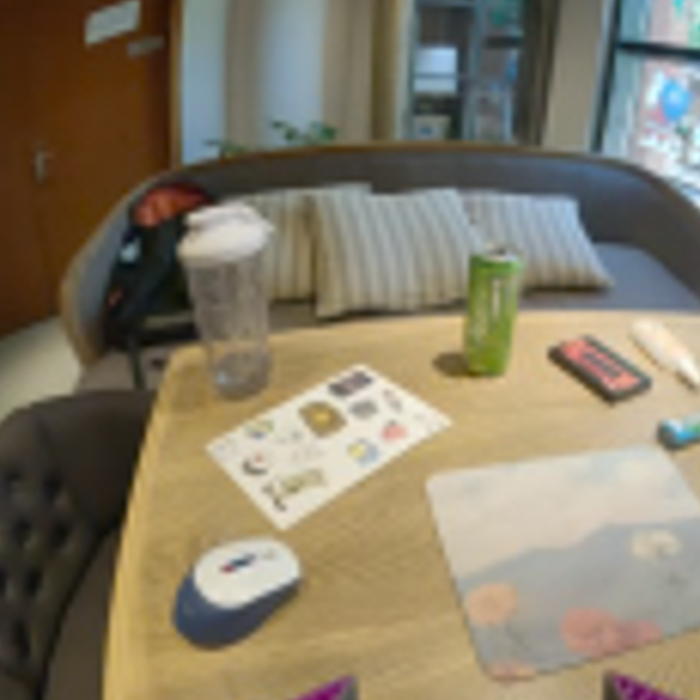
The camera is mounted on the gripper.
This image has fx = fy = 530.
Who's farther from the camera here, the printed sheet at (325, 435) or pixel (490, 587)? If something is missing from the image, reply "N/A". the printed sheet at (325, 435)
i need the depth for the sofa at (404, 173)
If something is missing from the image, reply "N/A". roughly 161.7 centimetres
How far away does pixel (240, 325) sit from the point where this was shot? roughly 57.5 centimetres
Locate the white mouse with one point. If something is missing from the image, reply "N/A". (246, 575)
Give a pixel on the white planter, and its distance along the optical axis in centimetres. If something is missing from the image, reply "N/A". N/A
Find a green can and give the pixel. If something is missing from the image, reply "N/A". (490, 307)
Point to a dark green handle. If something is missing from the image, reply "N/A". N/A
